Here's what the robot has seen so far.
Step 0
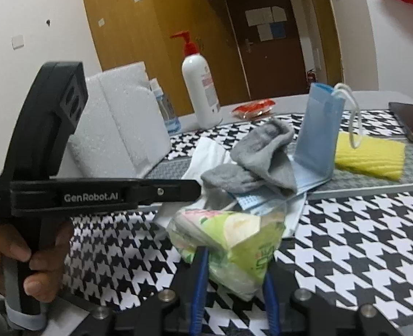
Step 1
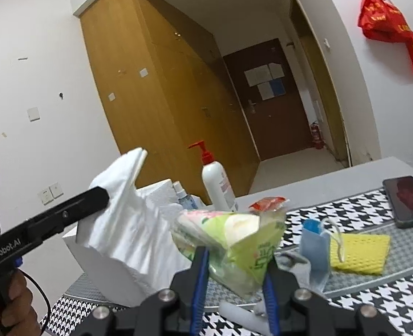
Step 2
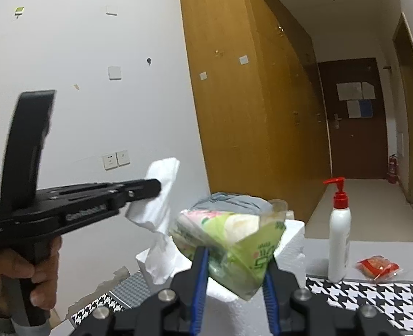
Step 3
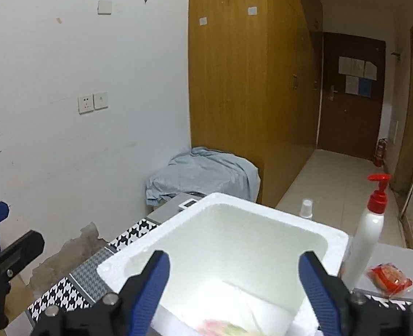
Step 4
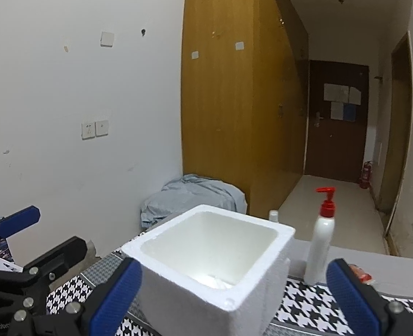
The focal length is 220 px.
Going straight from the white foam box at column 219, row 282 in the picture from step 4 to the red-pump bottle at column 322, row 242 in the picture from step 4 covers eight inches.
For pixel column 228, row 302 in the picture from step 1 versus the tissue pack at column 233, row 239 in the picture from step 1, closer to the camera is the tissue pack at column 233, row 239 in the picture from step 1.
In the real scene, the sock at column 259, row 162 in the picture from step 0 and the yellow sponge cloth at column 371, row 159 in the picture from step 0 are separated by five inches, point to point.
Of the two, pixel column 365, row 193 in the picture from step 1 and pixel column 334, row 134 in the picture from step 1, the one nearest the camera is pixel column 365, row 193 in the picture from step 1.
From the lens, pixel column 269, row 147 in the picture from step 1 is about one hundred fifty-five inches away.
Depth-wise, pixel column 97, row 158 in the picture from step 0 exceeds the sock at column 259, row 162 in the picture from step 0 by three inches.
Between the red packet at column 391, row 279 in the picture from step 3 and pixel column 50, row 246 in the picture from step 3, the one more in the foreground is the red packet at column 391, row 279 in the picture from step 3.
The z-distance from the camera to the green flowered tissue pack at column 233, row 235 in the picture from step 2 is four inches.
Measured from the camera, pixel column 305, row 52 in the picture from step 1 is ninety-two inches away.
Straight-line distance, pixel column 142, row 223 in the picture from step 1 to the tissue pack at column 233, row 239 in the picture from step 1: four inches.
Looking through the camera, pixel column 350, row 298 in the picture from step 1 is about seven inches away.
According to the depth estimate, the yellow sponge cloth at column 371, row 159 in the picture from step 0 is seven inches from the camera.
